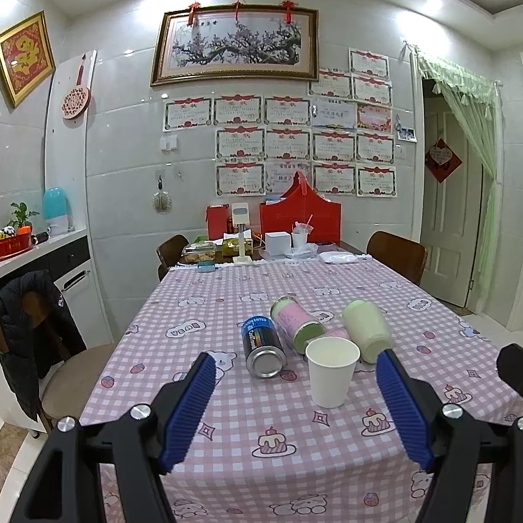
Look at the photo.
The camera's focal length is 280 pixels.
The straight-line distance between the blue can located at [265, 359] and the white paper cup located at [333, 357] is 11.3 cm.
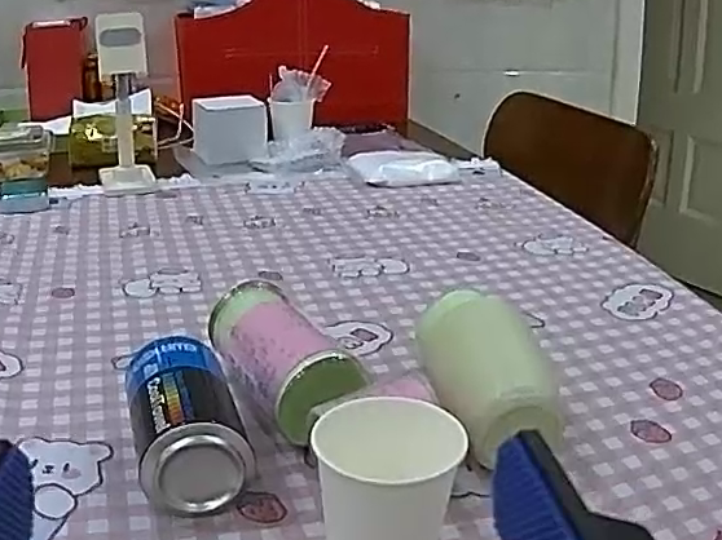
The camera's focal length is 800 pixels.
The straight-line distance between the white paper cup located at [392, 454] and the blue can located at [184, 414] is 12.3 cm.
